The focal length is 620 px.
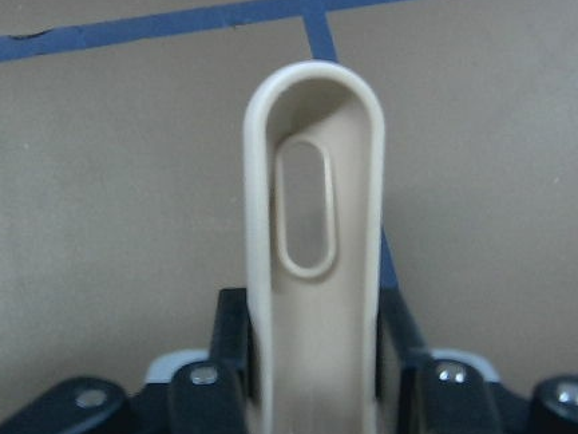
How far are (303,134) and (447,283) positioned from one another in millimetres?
103

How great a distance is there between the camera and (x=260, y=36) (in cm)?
24.2

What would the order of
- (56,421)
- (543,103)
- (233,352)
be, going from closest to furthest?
(56,421) < (233,352) < (543,103)

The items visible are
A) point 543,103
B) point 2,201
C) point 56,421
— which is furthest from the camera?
point 543,103

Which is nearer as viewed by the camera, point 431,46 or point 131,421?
point 131,421

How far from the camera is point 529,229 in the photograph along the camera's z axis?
243 millimetres

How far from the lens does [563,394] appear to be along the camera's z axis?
10.7 cm

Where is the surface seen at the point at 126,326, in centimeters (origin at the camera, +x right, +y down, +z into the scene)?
(-5.6, 3.7, 21.3)

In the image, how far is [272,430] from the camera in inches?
6.51

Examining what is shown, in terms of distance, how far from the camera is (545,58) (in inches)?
10.27

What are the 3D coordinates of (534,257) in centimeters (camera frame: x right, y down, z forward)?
(9.3, 1.5, 24.1)

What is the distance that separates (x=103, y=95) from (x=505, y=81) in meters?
0.161

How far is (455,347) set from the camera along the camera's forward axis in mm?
229

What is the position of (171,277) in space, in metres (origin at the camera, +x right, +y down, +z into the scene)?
(-0.041, 0.021, 0.218)

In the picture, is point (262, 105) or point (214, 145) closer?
point (262, 105)

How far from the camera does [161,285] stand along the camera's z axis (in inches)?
8.55

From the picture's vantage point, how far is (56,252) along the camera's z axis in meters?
0.214

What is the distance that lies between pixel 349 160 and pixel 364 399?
5.8 cm

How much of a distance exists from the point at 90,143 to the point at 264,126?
10.8 centimetres

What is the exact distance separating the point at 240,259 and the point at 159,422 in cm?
11.9

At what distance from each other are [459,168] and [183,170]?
0.107 m

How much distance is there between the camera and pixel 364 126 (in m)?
0.146

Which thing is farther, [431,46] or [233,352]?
[431,46]
